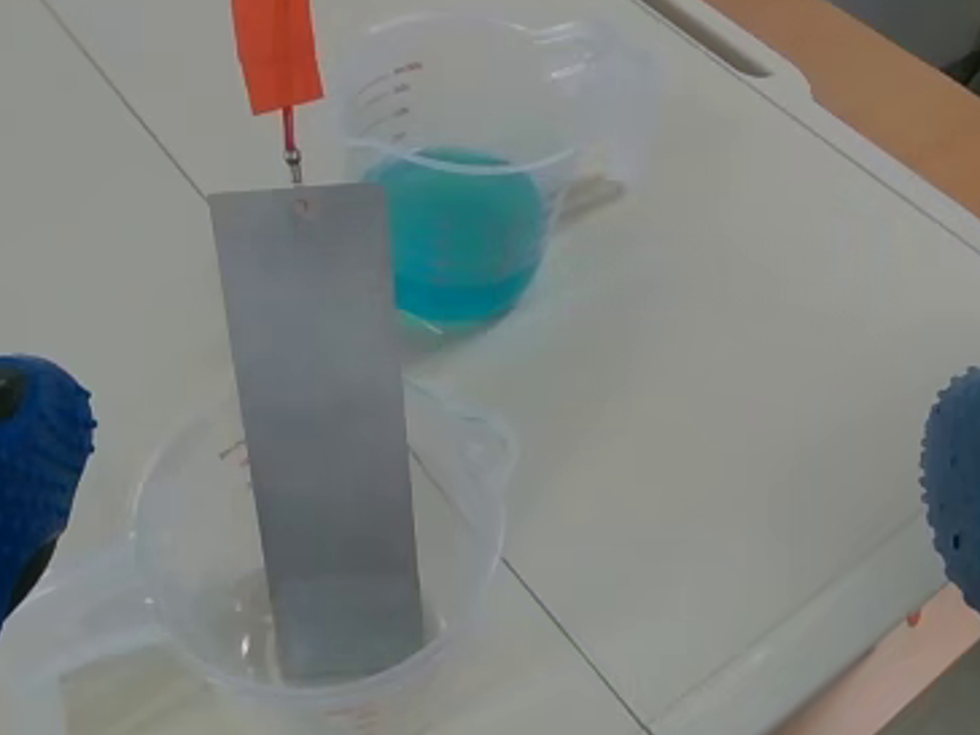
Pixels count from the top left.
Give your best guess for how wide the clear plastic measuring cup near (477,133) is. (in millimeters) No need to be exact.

My estimate is 113 mm.

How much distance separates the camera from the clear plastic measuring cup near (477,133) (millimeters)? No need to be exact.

Depth: 435 mm.

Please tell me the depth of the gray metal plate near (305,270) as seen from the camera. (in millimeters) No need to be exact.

Roughly 237 mm.

